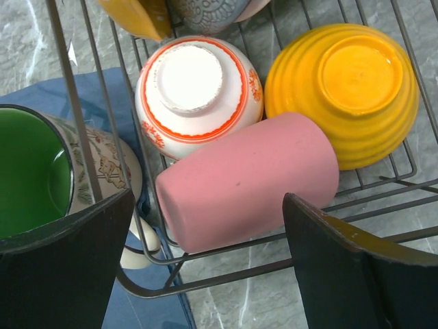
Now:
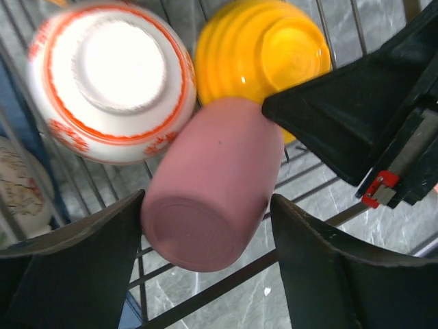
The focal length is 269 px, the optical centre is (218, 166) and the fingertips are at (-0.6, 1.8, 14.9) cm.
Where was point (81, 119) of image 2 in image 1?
[158, 119]
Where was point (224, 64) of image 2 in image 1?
[286, 84]
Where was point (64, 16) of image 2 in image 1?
[161, 49]
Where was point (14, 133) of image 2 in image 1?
[117, 131]
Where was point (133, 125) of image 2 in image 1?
[194, 125]
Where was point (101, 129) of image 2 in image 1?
[171, 128]
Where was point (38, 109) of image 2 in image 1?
[137, 115]
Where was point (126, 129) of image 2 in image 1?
[189, 128]
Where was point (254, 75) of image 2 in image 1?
[311, 91]
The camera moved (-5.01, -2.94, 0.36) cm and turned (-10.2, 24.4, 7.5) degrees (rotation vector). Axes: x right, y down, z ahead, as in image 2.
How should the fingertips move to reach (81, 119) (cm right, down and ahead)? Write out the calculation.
Match in image 1: (158, 119)
Lens distortion: small
Without the rotation = (158, 119) rotated by (10.2, -24.4, -7.5) degrees = (-4, 69)
Disparity in x = -4 - 81 = -85 px
Pixels from centre = -4 - 218 = -222 px
Depth = (focal length × move right - pixels from centre × move ahead) / disparity = (269 × (-5.01) - (-222) × 0.36) / (-85) = (-1347.69 - (-79.92)) / (-85) = -1267.77 / (-85) = 14.9 cm
Right of the camera = (x - centre x) × depth / focal length = (81 - 218) × 14.9 / 269 = -7.6 cm
Down from the camera = (y - centre y) × depth / focal length = (119 - 166) × 14.9 / 269 = -2.6 cm
Offset = (right, down, depth) - fingertips = (-7.6, -2.6, 14.9) - (-0.6, 1.8, 14.9) = (-7.0, -4.4, 0.0) cm
Would the fingertips close on that exact spot? no
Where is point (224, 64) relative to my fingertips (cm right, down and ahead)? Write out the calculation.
Match in image 1: (286, 84)
Lens distortion: small
Without the rotation = (286, 84) rotated by (10.2, -24.4, -7.5) degrees = (155, 27)
Disparity in x = 155 - 224 = -69 px
Pixels from centre = 155 - 218 = -63 px
Depth = (focal length × move right - pixels from centre × move ahead) / disparity = (269 × (-5.01) - (-63) × 0.36) / (-69) = (-1347.69 - (-22.68)) / (-69) = -1325.01 / (-69) = 19.2 cm
Right of the camera = (x - centre x) × depth / focal length = (224 - 218) × 19.2 / 269 = 0.4 cm
Down from the camera = (y - centre y) × depth / focal length = (64 - 166) × 19.2 / 269 = -7.3 cm
Offset = (right, down, depth) - fingertips = (0.4, -7.3, 19.2) - (-0.6, 1.8, 14.9) = (1.0, -9.1, 4.3) cm
Would the fingertips close on that exact spot? no
